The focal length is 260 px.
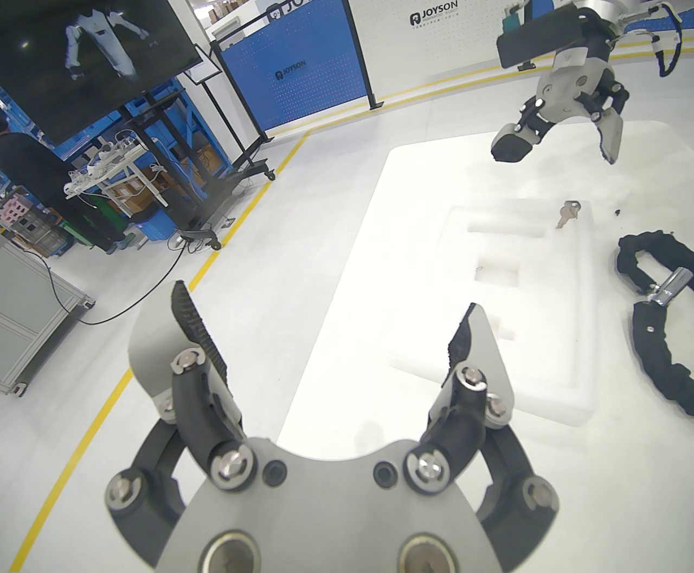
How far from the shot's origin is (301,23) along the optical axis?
7.897 ft

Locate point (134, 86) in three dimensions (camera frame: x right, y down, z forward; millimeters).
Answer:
(-994, -1031, 1209)

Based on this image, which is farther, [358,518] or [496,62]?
[496,62]

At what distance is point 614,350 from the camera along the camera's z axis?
257 millimetres

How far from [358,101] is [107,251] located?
11.410ft

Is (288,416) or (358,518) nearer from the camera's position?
(358,518)

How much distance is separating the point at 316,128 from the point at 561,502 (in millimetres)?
3686

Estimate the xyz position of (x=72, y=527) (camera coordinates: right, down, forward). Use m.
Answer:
(-1.093, 0.991, 0.930)

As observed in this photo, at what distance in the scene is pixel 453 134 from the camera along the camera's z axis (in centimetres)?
187.5

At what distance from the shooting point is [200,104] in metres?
2.680

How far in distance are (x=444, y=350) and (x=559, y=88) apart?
0.323 m

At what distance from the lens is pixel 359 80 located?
8.894 ft

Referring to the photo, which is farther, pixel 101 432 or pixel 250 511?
pixel 101 432

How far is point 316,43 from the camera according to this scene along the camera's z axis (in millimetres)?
2521

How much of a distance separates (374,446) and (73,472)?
5.554 feet

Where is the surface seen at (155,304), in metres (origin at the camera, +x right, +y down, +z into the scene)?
(-0.063, 0.005, 0.091)

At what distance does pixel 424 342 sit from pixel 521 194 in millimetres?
357

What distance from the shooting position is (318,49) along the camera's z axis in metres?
2.565

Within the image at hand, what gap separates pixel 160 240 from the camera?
8.735 ft

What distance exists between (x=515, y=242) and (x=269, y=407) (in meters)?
0.976

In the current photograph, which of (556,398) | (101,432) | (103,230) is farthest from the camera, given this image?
(103,230)

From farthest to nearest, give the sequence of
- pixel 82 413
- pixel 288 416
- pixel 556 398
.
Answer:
pixel 82 413 → pixel 288 416 → pixel 556 398

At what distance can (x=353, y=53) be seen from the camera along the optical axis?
2514mm
